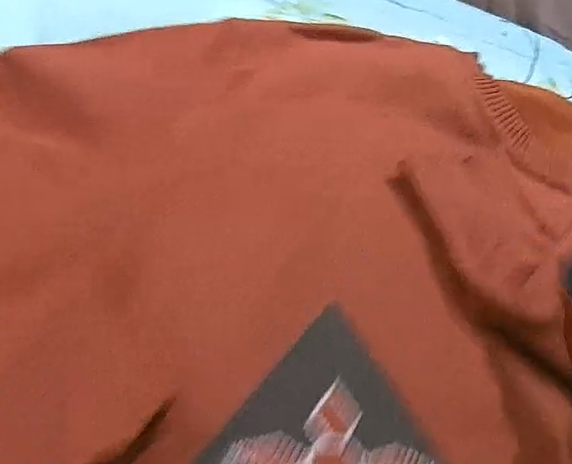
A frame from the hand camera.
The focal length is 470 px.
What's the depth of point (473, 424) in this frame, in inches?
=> 6.4 inches
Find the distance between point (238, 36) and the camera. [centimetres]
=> 27.7 centimetres
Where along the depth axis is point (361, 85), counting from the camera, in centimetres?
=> 27.2 centimetres
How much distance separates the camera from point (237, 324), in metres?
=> 0.171 metres
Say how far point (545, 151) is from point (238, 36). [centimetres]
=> 21.4 centimetres
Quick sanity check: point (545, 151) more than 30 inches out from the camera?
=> no
